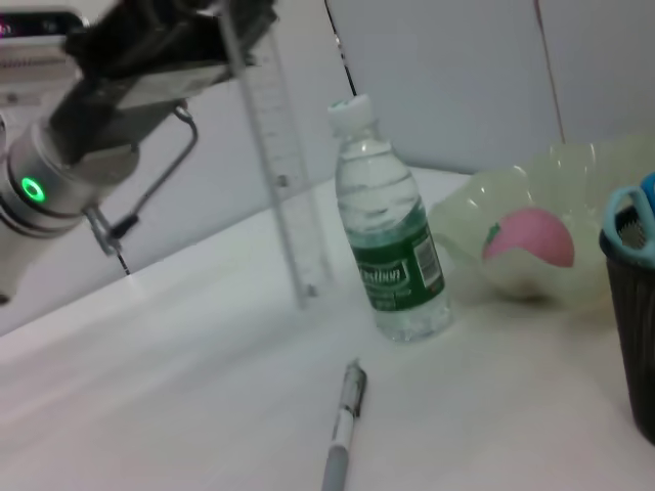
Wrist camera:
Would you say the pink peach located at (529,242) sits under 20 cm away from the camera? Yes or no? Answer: No.
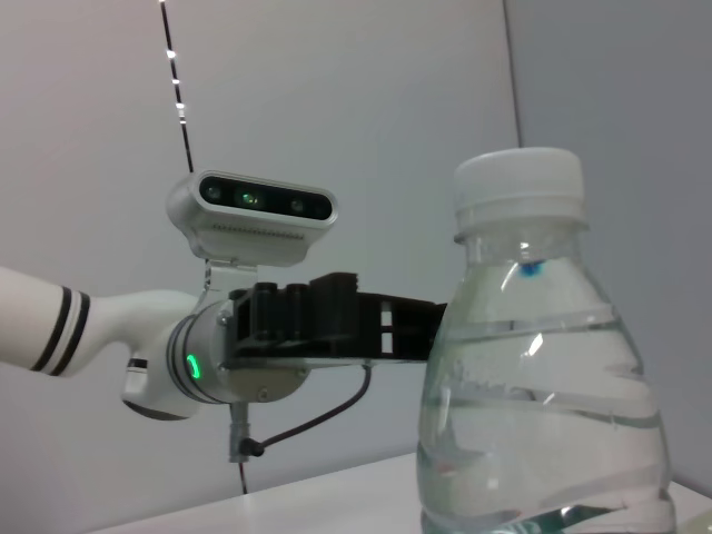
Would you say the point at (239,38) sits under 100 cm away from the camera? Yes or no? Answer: Yes.
